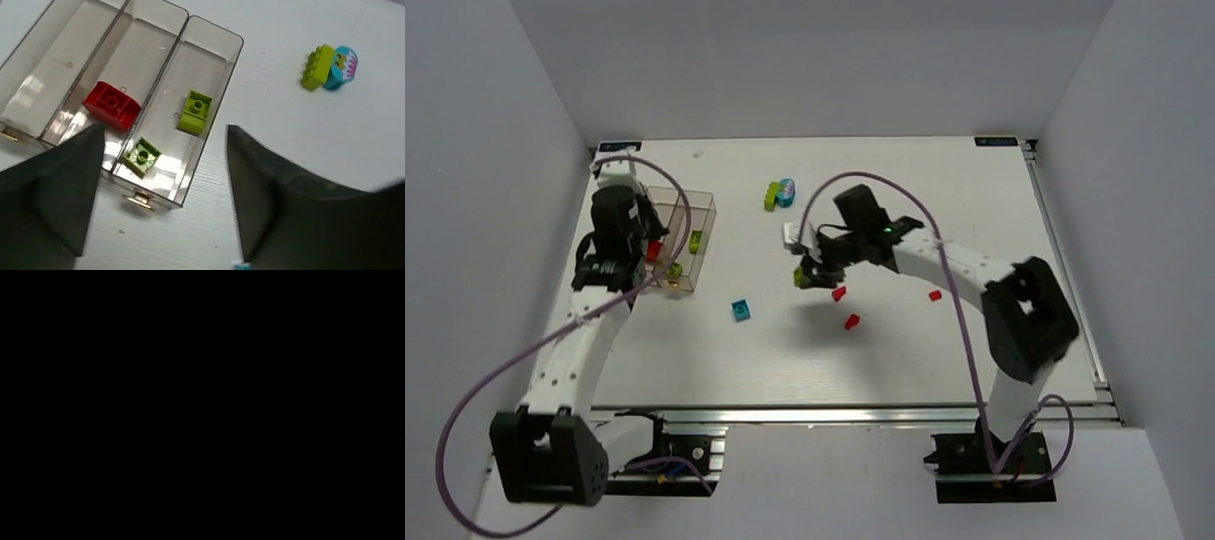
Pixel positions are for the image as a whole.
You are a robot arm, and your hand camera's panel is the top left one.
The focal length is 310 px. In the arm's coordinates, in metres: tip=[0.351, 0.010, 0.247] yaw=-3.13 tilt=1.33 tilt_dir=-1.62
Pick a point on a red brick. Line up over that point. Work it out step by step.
Red brick: pixel (112, 105)
Where the gripper would land: (132, 191)
Error right in the picture ≈ -0.030 m
Error up in the picture ≈ 0.096 m
Picture right, in the arm's axes = (cos(yaw), sin(yaw)) = (cos(-3.13), sin(-3.13)) = (-1.000, -0.012)
Picture up, in the arm's axes = (-sin(yaw), cos(yaw)) = (0.012, -1.000)
Move = error right * picture right + error up * picture up = -0.030 * (-1.000, -0.012) + 0.096 * (0.012, -1.000) = (0.031, -0.096) m
New position = tip + move = (0.351, 0.010) + (0.031, -0.096) = (0.382, -0.086) m
Length of the move = sqrt(0.031^2 + (-0.096)^2) = 0.101 m
Lined up to begin with (within 0.02 m)? 0.101 >= 0.02, so no
